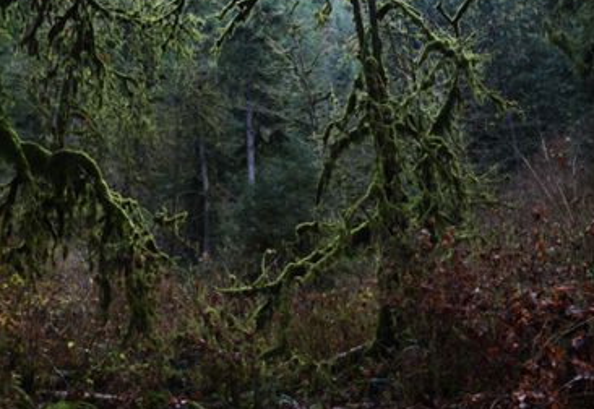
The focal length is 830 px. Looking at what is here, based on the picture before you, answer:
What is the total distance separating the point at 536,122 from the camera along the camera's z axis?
31633 millimetres

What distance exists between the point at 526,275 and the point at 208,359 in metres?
4.32

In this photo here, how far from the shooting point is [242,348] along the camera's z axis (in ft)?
33.3

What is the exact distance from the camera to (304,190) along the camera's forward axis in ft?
69.6

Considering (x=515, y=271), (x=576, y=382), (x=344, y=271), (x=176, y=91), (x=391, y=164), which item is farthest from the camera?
(x=176, y=91)

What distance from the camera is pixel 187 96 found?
17225 mm

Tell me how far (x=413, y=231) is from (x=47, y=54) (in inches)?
184

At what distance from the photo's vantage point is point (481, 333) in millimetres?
7226

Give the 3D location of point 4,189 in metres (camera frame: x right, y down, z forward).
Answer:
(-3.17, -0.16, 8.72)

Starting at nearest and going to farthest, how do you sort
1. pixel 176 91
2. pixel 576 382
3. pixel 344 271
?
pixel 576 382 < pixel 344 271 < pixel 176 91

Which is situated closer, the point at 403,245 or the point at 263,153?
the point at 403,245

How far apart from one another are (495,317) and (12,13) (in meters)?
6.76

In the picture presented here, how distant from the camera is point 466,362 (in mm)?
7741

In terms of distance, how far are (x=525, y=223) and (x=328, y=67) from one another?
1072 inches

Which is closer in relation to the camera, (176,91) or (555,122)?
(176,91)

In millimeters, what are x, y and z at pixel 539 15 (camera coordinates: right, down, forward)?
(3352, -2634, 11646)

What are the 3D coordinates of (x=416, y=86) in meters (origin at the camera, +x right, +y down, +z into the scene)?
(1.43, -1.43, 10.08)

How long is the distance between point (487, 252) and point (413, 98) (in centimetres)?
241

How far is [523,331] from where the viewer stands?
6.86 metres

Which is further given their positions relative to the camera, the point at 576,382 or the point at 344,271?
the point at 344,271

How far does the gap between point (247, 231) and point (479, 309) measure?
1403 cm

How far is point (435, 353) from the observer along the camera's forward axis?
26.1 feet

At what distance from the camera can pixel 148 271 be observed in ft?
30.0
